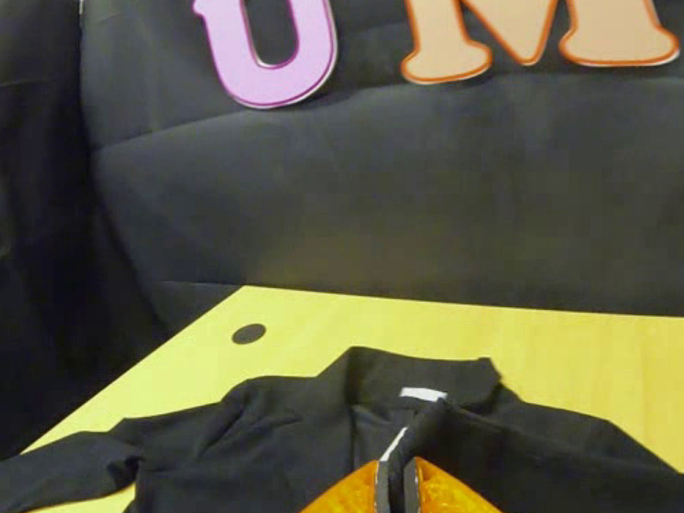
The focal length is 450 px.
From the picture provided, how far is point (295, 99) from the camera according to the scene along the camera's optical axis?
667mm

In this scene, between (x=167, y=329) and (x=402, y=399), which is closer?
(x=402, y=399)

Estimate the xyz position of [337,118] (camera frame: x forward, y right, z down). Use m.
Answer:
(0.643, -0.009, -0.232)

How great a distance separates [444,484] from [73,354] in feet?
3.551

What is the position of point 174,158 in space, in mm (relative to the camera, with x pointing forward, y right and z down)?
(841, -332, -228)

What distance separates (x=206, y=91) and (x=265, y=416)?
62.8cm

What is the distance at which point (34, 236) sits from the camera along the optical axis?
2.826ft

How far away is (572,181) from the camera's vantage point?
1.664ft

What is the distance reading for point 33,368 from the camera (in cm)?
83.0

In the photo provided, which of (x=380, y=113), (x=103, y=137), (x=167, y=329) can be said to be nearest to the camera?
(x=380, y=113)

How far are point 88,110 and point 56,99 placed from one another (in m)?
0.096

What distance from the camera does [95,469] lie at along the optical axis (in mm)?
387

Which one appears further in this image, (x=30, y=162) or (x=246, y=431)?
(x=30, y=162)

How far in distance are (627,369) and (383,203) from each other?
1.378ft

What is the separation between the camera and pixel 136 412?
0.515 meters

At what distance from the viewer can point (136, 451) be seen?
1.311ft

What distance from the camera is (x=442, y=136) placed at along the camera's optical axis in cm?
57.6

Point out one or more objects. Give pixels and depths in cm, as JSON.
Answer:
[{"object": "black buttoned garment", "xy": [229, 462], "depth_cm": 38.1}]
